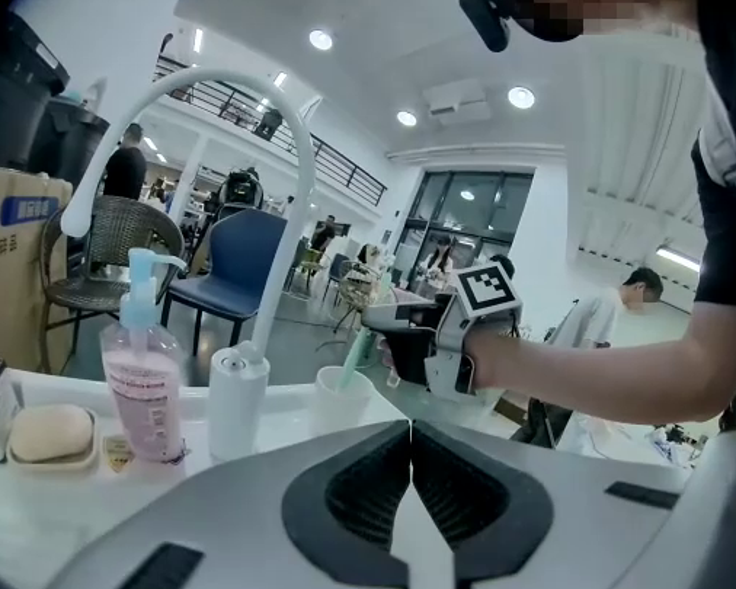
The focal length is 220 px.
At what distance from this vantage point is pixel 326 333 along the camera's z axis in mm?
2166

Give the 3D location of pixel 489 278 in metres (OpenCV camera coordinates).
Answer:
(0.135, -0.020, 0.222)

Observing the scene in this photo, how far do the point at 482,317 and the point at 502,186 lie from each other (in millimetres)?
5987

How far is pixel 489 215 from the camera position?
4669 millimetres

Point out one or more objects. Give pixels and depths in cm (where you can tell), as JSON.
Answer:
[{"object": "cup", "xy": [328, 396], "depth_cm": 26.1}, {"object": "soap dish", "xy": [58, 463]}, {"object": "clear pump bottle", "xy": [141, 390]}, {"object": "small white can", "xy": [237, 403], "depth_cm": 17.8}]

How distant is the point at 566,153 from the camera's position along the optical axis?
127.6 centimetres

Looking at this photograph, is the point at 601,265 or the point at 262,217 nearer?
the point at 262,217

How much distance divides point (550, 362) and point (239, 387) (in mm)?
306

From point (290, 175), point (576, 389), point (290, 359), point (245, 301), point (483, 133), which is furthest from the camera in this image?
point (290, 175)

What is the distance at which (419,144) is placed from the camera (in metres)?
5.672

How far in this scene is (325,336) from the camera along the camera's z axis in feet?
6.825

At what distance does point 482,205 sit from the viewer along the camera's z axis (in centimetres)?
484.3

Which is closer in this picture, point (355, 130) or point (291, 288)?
point (291, 288)

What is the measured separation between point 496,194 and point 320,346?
5.346 metres

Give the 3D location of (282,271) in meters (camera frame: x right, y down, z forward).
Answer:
(-0.075, -0.021, 0.192)

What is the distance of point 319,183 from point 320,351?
5299 millimetres

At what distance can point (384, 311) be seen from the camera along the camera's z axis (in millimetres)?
274

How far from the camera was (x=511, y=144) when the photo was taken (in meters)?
3.803
